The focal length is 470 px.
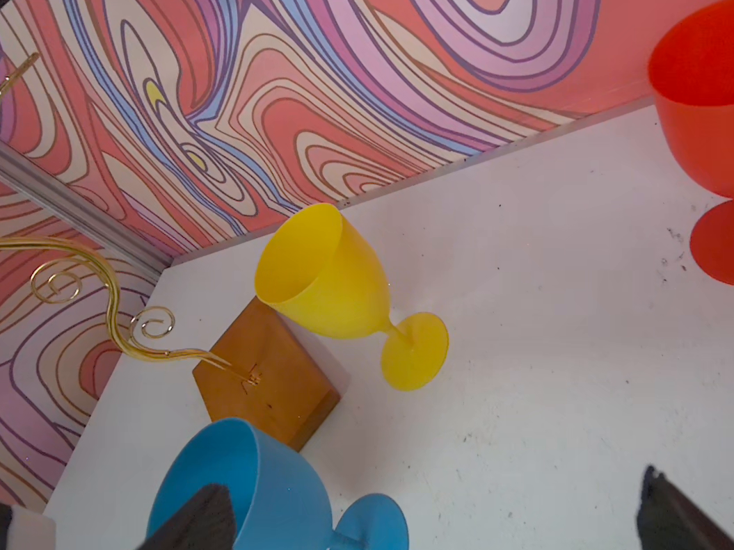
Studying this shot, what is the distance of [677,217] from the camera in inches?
14.00

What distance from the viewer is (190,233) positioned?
86.5cm

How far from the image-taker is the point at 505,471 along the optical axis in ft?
1.143

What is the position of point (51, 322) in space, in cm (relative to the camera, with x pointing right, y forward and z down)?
(-48.3, 80.7, 6.4)

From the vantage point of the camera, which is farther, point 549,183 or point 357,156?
point 357,156

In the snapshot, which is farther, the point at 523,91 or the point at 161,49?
the point at 161,49

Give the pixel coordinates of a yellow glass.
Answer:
(328, 280)

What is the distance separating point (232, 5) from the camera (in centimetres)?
50.9

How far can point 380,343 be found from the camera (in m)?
0.489

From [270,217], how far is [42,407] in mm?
422

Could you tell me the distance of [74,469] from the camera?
717 mm

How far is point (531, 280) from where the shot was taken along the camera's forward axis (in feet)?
1.361

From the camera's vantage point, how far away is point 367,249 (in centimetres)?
36.0

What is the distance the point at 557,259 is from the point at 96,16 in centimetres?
57.0

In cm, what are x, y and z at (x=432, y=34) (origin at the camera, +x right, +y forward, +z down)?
(7.0, 47.4, -24.0)

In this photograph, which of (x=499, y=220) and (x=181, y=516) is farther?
(x=499, y=220)

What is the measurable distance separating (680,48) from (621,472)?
9.95 inches

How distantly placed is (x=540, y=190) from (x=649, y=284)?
0.153m
